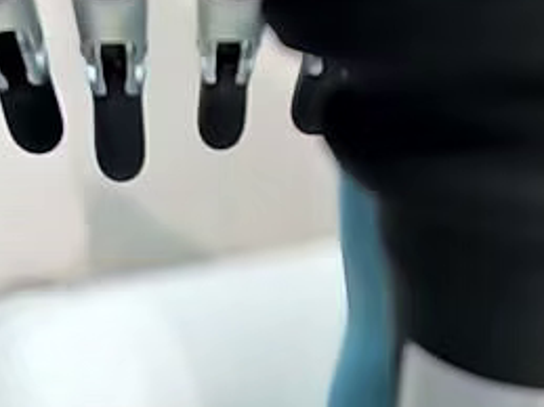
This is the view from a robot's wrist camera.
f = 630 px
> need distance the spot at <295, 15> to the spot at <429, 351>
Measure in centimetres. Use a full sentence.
The estimated distance from the spot at <429, 351> to the spot at <295, 15> is 3.6 centimetres.
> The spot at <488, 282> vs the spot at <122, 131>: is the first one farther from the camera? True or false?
False
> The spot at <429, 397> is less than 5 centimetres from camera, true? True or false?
False
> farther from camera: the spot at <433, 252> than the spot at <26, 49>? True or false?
False
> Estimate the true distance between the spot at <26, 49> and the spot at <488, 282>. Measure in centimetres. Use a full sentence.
A straight line from the spot at <26, 49> to the spot at <488, 282> would be 12.6 centimetres long.
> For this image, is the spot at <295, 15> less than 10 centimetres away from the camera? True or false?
True
